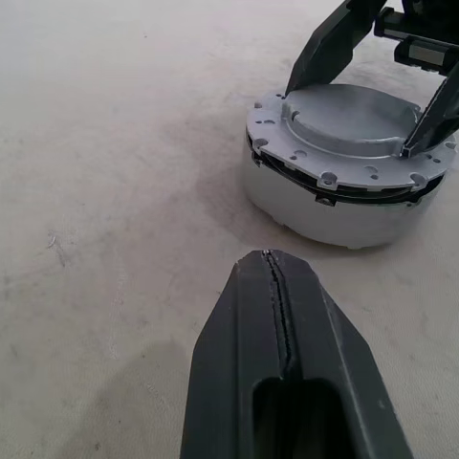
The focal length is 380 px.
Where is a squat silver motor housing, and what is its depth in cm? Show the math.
Pixel: (325, 171)
Opposite edges: (247, 137), (437, 191)
Apparent size = √((437 - 247)² + (191 - 137)²) = 198 px
True size ≈ 8.3 cm
Distance from the camera = focal length · true size / apparent size = 380 · 8.3 / 198 = 15.9 cm
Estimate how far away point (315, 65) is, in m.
0.193
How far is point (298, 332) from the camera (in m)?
0.063
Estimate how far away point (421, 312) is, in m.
0.141
